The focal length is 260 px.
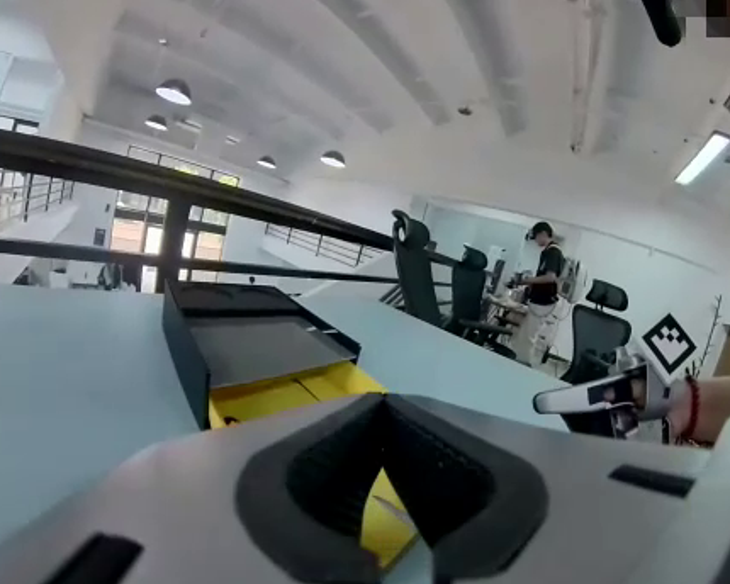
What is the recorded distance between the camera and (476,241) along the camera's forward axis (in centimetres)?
444.7

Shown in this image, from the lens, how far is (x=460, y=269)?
1881 millimetres

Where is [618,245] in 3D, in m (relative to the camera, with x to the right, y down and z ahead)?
(3.969, -0.674, 2.907)

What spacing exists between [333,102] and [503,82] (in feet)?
10.507

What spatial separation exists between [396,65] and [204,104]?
154.47 inches

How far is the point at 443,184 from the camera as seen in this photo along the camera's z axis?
180.06 inches

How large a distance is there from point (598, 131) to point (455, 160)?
2554 millimetres

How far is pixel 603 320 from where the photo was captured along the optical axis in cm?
133.9

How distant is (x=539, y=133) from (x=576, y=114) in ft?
3.434

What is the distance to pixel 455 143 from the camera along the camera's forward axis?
435.2 cm

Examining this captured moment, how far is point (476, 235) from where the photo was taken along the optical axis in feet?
14.590

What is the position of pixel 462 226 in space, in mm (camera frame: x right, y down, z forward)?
(1877, -1255, 4606)

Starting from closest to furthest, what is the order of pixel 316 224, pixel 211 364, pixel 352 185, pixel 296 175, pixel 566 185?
pixel 211 364 < pixel 316 224 < pixel 566 185 < pixel 352 185 < pixel 296 175

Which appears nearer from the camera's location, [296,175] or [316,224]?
[316,224]

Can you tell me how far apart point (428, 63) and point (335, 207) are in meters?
3.739

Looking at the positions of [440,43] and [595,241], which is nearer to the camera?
[440,43]

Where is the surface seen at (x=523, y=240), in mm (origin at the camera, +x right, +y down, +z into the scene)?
(2763, -882, 3925)

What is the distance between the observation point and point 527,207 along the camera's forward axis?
372.5 centimetres

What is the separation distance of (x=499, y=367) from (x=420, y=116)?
209.64 inches

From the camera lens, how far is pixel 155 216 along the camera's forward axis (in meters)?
4.894

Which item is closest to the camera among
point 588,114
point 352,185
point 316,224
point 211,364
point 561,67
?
point 211,364

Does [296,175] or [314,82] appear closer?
[314,82]

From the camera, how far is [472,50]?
7.152ft
